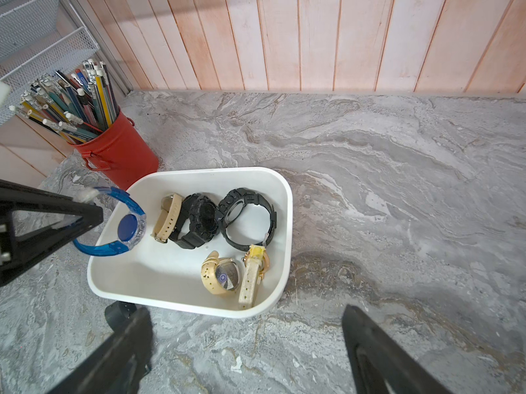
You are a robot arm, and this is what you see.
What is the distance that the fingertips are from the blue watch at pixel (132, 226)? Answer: 21 cm
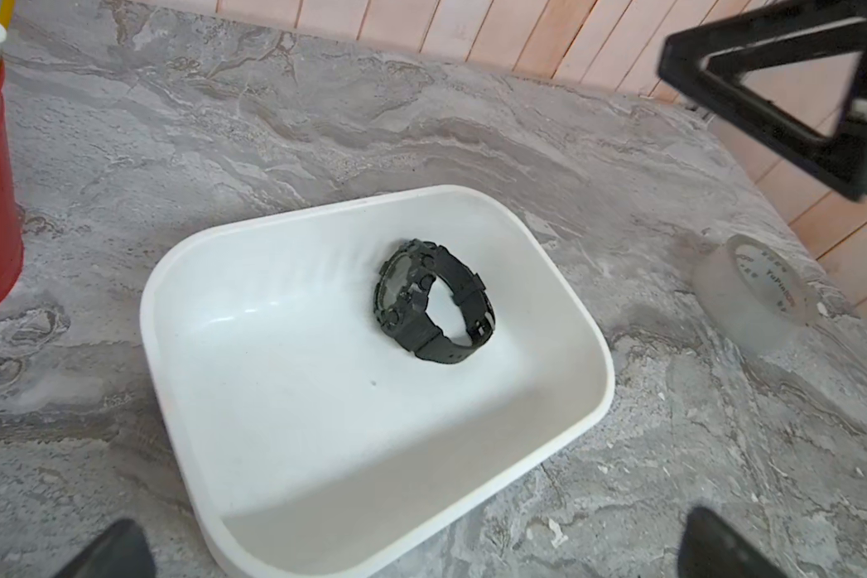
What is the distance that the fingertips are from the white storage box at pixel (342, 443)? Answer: 21 cm
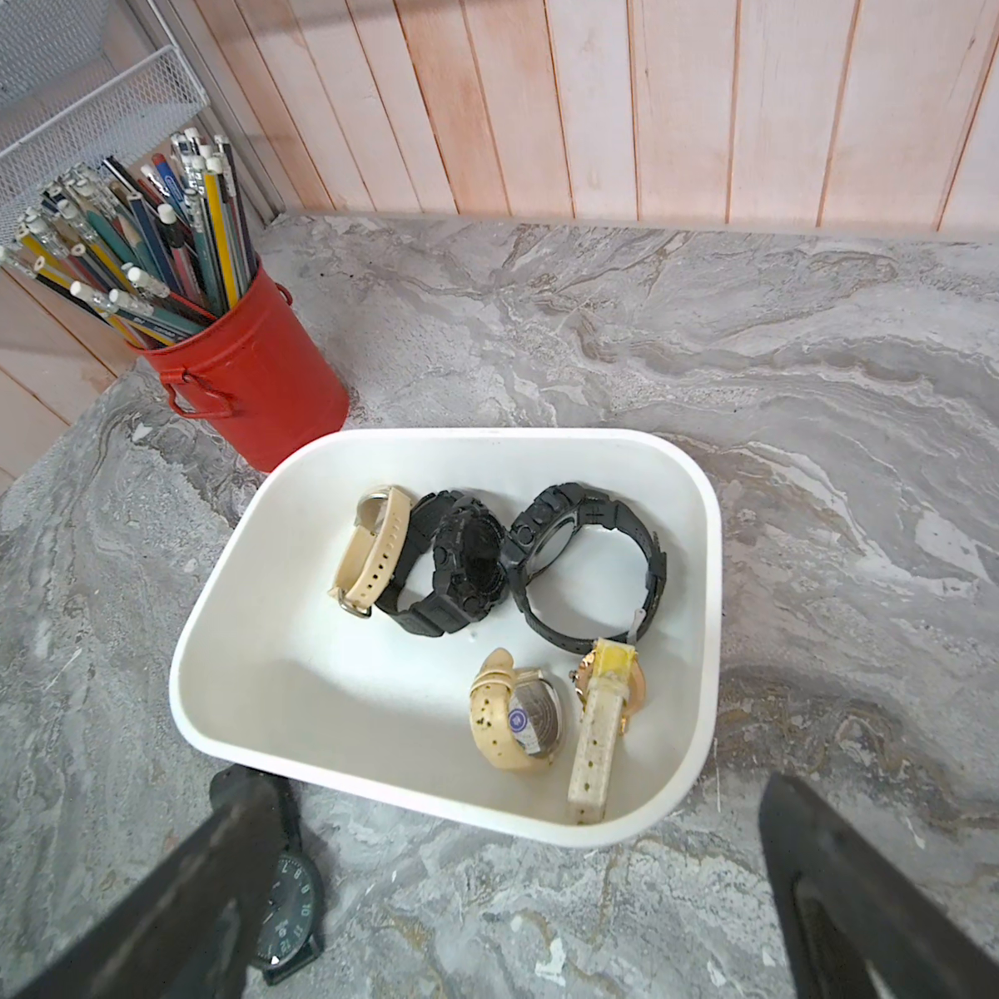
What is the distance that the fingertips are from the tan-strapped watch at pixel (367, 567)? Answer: 22 cm
